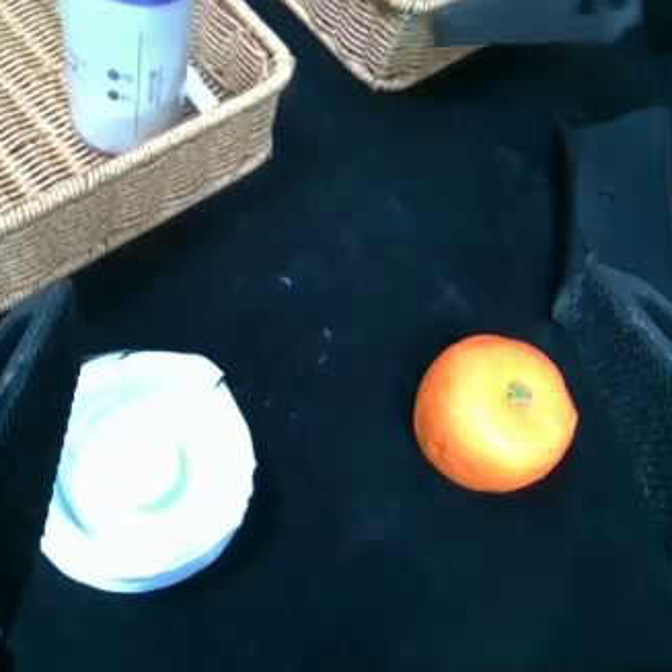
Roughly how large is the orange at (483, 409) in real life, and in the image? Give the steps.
Actual span ≈ 7.2 cm
Edge pixels: (423, 379), (566, 450)
Apparent span = sqrt((566 - 423)^2 + (450 - 379)^2) = 160 px
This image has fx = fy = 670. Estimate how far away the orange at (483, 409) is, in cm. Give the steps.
Depth = focal length * actual span / apparent span = 670 * 7.2 / 160 = 30.1 cm
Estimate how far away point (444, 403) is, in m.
0.31
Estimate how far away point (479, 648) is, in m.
0.30
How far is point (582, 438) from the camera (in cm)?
35.3
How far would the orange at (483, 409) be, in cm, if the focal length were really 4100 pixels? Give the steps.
Depth = focal length * actual span / apparent span = 4100 * 7.2 / 160 = 184.5 cm
